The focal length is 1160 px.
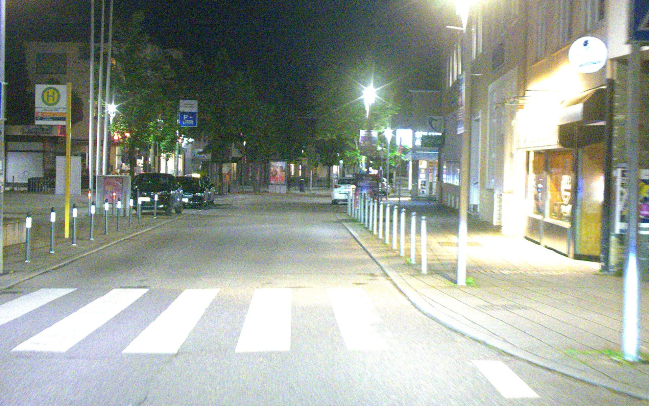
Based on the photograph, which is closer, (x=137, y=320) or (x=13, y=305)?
(x=137, y=320)

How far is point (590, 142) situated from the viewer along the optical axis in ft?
71.0

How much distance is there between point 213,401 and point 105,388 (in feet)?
3.34

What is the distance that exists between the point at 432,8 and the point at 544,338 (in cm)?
6609

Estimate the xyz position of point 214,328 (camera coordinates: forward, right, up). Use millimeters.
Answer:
(12232, -1137, -1358)

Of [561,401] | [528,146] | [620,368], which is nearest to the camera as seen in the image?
[561,401]

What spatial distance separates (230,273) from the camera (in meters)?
19.1

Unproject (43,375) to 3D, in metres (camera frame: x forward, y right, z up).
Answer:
(9.18, -2.21, -1.39)

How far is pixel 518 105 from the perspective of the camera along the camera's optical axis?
32.7 meters

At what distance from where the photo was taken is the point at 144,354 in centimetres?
1039

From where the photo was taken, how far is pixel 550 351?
1017 cm

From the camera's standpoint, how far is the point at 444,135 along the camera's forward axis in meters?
61.6

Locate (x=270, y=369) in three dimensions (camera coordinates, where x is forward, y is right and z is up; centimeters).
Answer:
(948, -42, -139)

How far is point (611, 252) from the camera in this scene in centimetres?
2172

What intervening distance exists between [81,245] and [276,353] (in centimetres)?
1464

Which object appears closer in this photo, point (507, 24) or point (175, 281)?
point (175, 281)

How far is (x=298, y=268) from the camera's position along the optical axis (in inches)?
785

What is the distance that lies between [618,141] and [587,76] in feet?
11.8

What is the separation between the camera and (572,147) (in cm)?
2205

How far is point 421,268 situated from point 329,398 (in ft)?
37.3

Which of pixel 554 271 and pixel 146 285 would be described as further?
pixel 554 271

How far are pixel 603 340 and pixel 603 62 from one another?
8765 millimetres

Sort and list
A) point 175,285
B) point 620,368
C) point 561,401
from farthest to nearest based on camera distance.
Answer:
1. point 175,285
2. point 620,368
3. point 561,401
